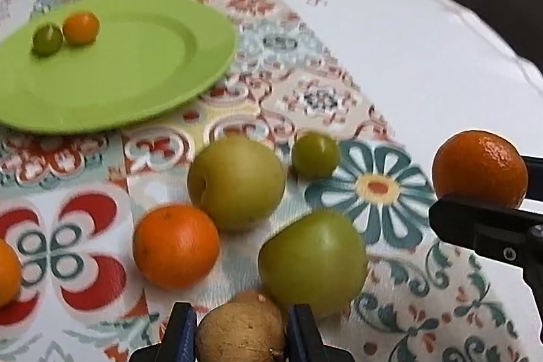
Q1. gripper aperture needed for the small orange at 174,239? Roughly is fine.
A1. 4 cm.

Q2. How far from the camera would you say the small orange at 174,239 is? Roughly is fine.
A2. 18 cm.

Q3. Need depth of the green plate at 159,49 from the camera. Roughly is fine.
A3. 32 cm.

